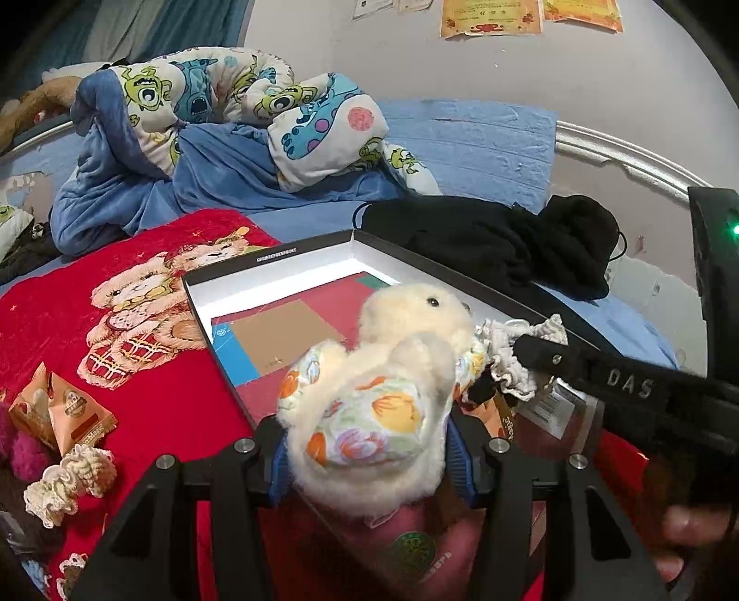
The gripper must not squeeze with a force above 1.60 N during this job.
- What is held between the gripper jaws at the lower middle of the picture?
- It is a fluffy plush toy with flower-print fabric on it.
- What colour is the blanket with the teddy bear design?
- Red
- I want to know how far the point at (559,135) is from the cream plush toy at (393,370). I need it in cm.
- roughly 79.6 cm
- Is the cream plush toy at (393,370) located more distant from the camera compared to the open black box at (277,259)? Yes or no?
- no
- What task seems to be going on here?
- Items lying on the bed, such as a soft toy, seem to be being moved into or out of an open box with grippers.
- The open black box at (277,259) and the cartoon quilt at (231,102): distance in cm?
- roughly 93.8 cm
- what is distance of the cartoon quilt at (231,102) to the camera
I need it in cm.
- roughly 72.0 cm
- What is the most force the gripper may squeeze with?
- The gripper may squeeze with at most 1.60 N.
